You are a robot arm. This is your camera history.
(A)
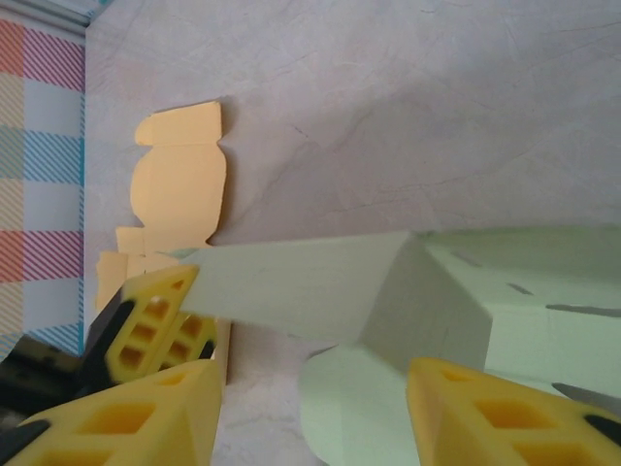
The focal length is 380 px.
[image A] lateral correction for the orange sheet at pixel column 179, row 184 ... left
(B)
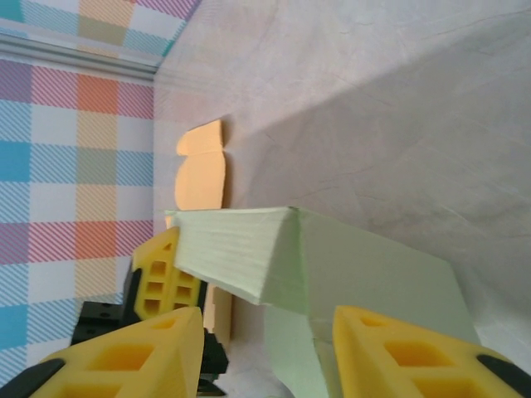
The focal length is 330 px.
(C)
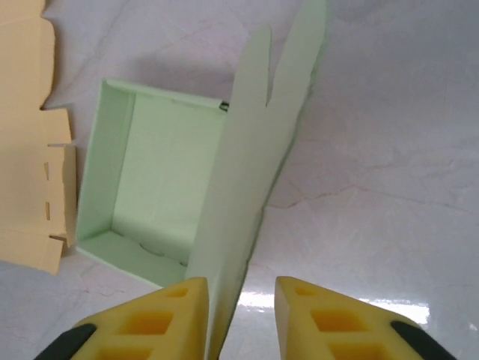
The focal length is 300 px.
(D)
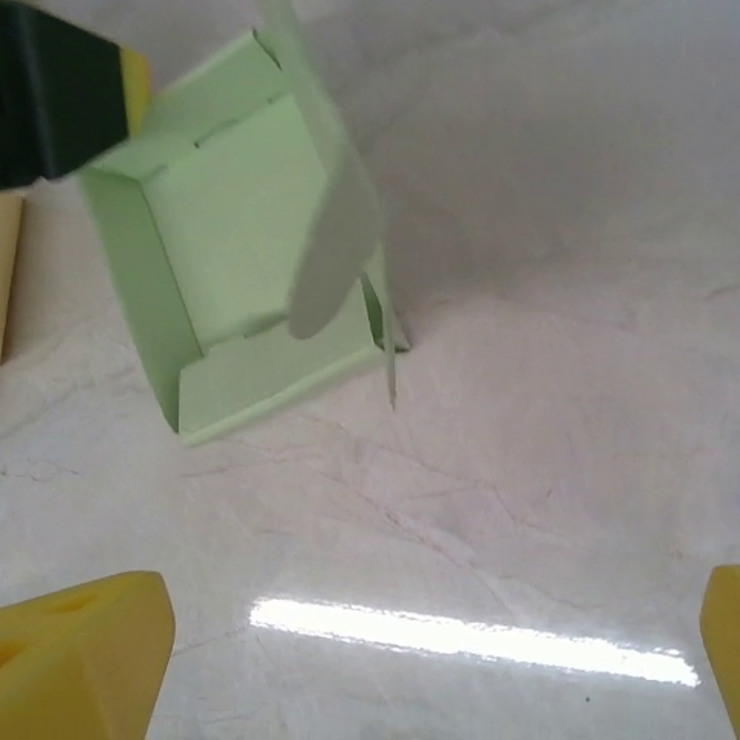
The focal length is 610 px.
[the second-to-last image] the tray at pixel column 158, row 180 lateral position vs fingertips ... 7 cm to the left
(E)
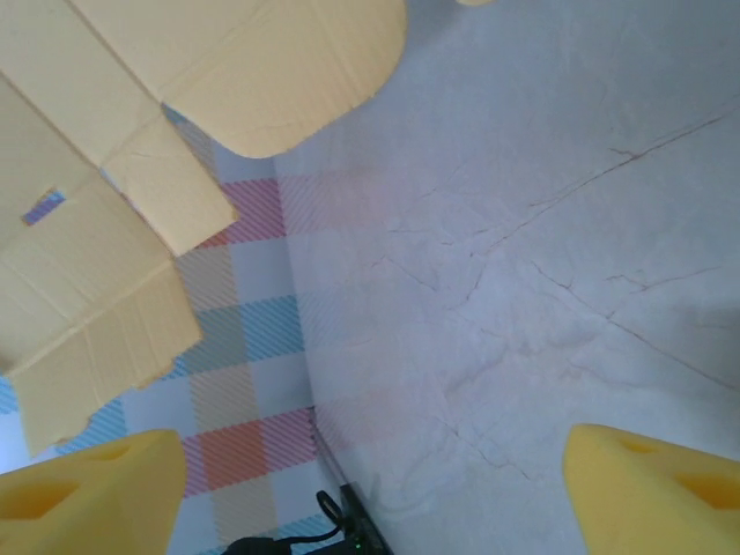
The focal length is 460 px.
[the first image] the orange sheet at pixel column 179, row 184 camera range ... 43 cm
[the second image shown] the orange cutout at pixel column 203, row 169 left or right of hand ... left
